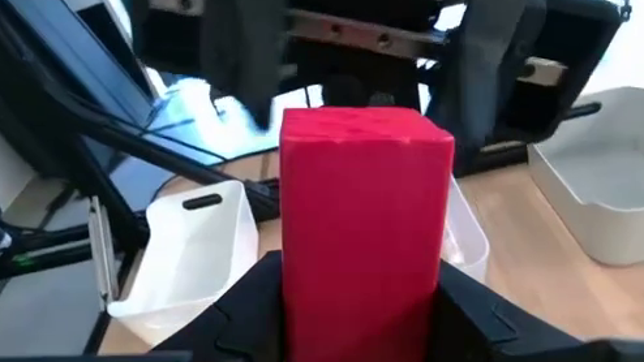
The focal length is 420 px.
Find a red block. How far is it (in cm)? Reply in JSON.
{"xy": [361, 238], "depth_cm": 7.7}
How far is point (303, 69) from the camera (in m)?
0.162
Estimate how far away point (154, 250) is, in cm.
54.4
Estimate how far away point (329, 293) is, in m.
0.081
